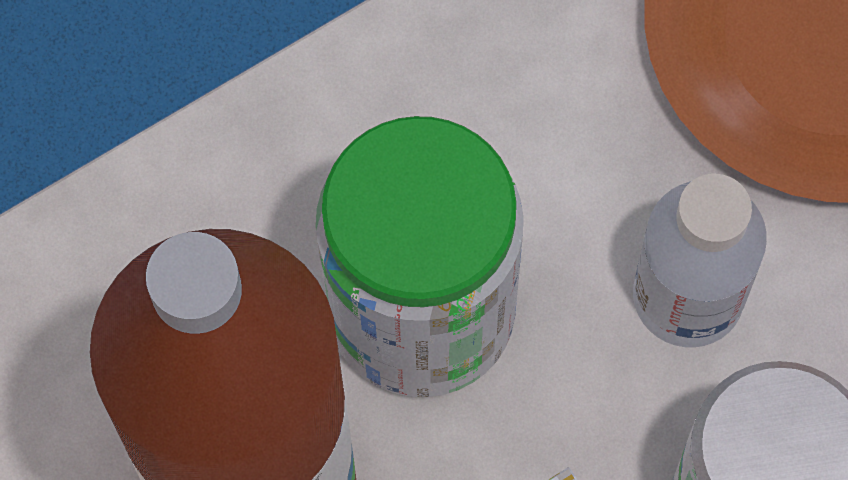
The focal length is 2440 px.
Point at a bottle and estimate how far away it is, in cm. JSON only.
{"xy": [222, 363], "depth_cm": 82.2}
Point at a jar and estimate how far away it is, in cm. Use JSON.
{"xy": [420, 255], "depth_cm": 97.6}
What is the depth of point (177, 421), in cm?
84.1
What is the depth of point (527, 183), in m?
1.137
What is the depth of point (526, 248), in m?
1.126
